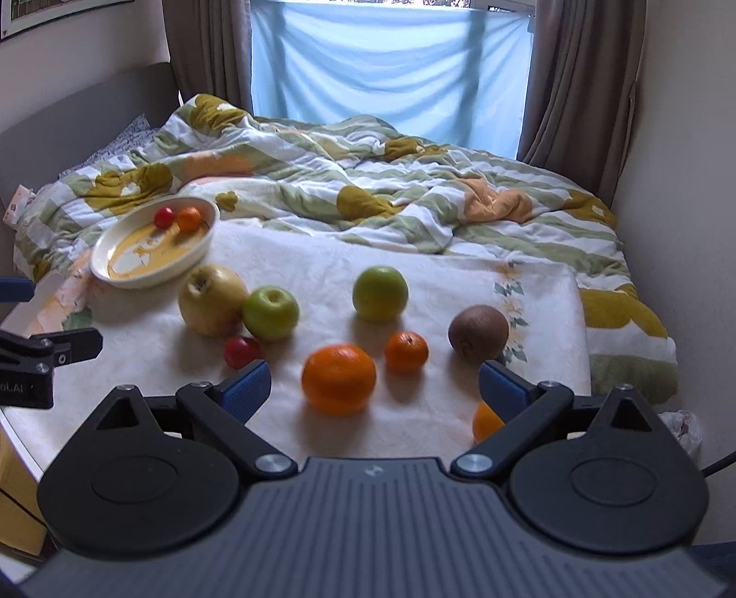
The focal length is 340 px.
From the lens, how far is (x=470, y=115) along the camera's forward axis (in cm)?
130.9

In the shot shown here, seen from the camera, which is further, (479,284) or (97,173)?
(97,173)

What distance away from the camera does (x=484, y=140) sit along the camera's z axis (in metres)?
1.36

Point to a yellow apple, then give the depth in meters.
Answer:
(212, 299), 0.273 meters

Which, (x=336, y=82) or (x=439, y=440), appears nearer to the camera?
(x=439, y=440)

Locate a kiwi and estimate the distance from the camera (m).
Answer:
[479, 332], 0.274 m

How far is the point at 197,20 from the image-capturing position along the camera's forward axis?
107.1cm

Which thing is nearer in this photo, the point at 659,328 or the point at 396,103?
the point at 659,328

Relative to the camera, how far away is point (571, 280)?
14.02 inches

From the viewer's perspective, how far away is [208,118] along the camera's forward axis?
1.00 m

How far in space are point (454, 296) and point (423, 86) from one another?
126.7 cm

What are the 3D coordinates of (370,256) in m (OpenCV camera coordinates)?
(-0.001, -0.030, 0.404)

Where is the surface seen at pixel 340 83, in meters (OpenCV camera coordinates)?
(-0.140, -0.898, 1.365)

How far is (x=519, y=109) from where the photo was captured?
4.051 ft

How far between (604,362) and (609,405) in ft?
1.50

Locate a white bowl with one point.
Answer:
[203, 239]

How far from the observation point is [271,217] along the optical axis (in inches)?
31.05

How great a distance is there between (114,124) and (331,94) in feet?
3.29

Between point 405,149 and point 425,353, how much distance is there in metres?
0.97

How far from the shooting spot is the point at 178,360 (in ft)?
0.91
